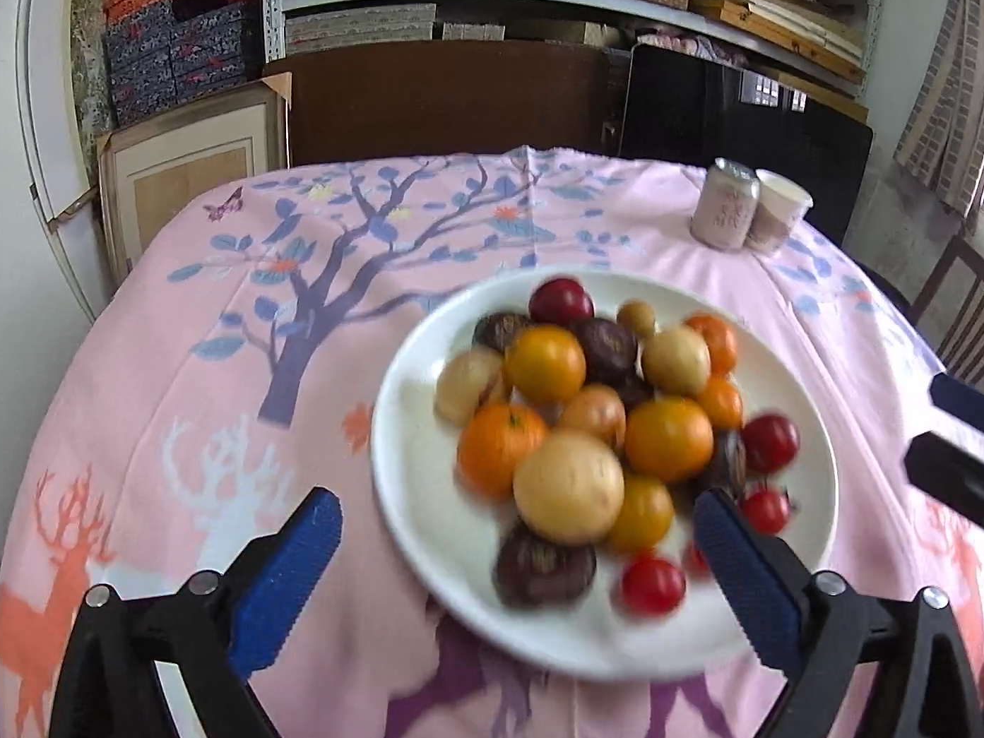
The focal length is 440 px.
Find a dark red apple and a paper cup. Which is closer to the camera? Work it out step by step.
Dark red apple: pixel (564, 303), depth ≈ 26.2 cm
Paper cup: pixel (783, 201), depth ≈ 38.2 cm
Depths: 26.2 < 38.2
Closer to the camera: dark red apple
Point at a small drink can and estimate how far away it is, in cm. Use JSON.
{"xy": [728, 198], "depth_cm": 38.9}
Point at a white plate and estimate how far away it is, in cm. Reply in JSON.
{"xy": [446, 532], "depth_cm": 18.7}
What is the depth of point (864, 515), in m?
0.21
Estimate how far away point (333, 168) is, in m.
0.49
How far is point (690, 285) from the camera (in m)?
0.37
